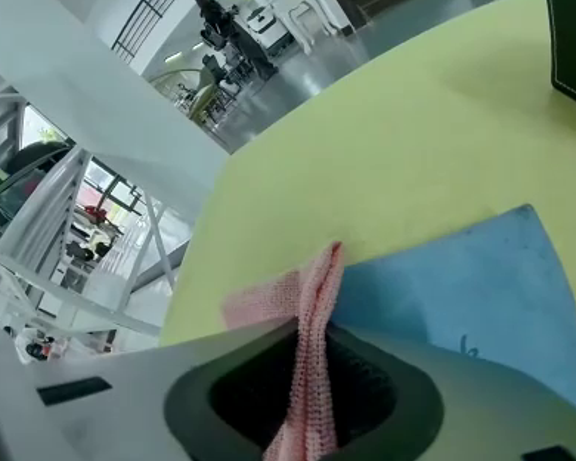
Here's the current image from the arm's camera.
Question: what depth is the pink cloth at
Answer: 0.103 m

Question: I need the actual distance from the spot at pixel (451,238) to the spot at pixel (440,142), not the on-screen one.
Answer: 0.076 m

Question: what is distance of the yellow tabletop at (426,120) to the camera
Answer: 0.133 m

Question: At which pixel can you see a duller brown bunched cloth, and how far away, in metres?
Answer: I can't find the duller brown bunched cloth in this picture.

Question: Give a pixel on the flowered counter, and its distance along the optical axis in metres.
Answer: I'd need a view that shows the flowered counter, and this one doesn't.

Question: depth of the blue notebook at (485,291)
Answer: 0.065 m

